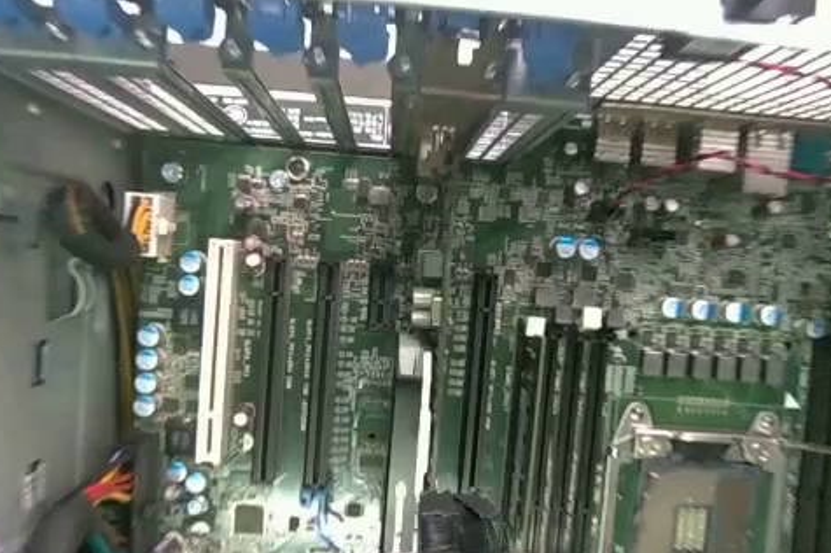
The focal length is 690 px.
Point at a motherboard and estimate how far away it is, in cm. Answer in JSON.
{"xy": [569, 333], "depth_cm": 27.5}
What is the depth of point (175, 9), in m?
0.150
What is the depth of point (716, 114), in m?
0.241
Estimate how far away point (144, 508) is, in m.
0.257
